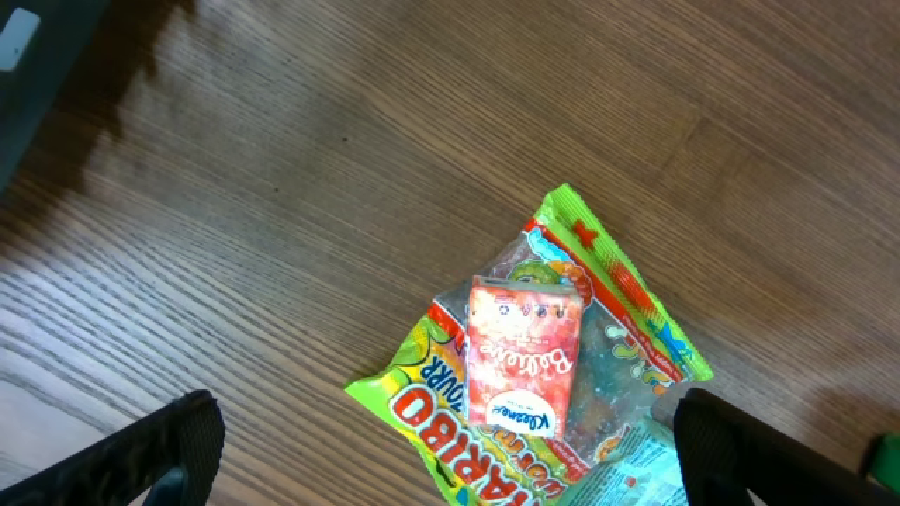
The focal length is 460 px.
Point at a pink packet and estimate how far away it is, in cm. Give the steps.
Position in the image: (523, 314)
Endpoints: (511, 430), (528, 282)
Span in the image = √((528 - 511)² + (430 - 282)²) = 149 px
Actual span ≈ 7.4 cm
Distance from the camera = focal length · actual span / span in the image = 460 · 7.4 / 149 = 22.8 cm
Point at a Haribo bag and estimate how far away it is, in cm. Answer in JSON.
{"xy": [498, 465], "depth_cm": 25.3}
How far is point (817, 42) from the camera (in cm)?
25.7
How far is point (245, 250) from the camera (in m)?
0.251
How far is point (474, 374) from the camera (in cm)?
22.2
